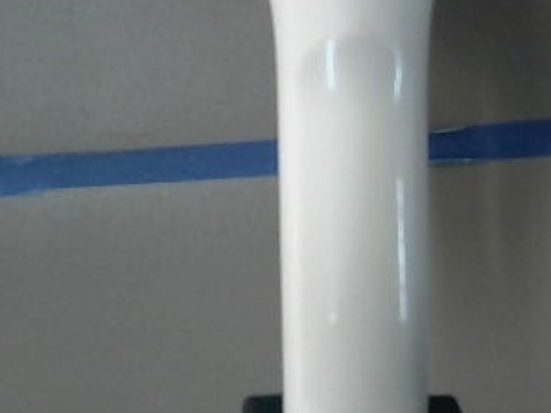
In this photo, of the spot at pixel (249, 200) and the spot at pixel (304, 11), the one closer to the camera is the spot at pixel (304, 11).
The estimated depth of the spot at pixel (470, 238) from the camera is 21.5 cm.
The distance from the camera to the spot at pixel (526, 247) is 21.5 cm.
